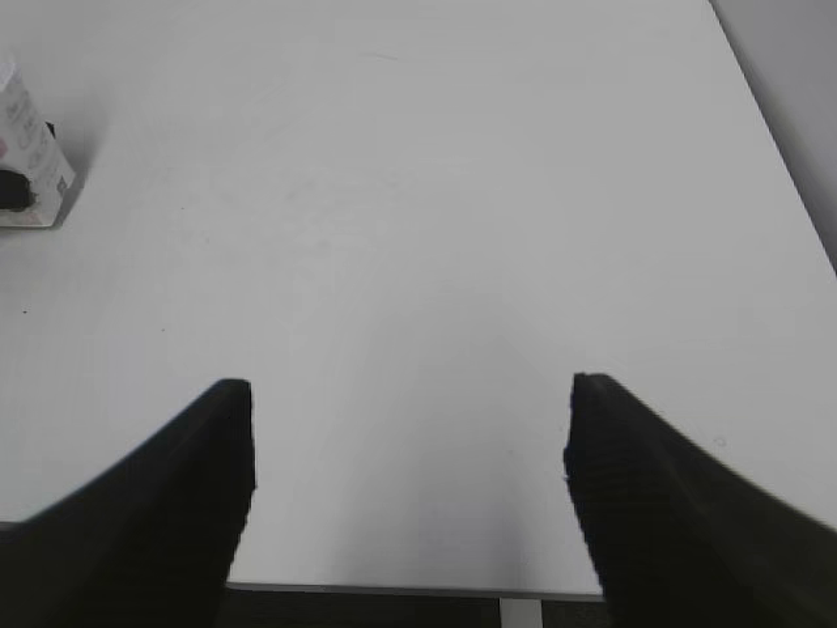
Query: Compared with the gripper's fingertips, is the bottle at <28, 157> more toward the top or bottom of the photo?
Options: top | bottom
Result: top
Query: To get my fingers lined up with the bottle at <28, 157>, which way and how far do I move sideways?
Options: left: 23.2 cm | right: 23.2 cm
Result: left: 23.2 cm
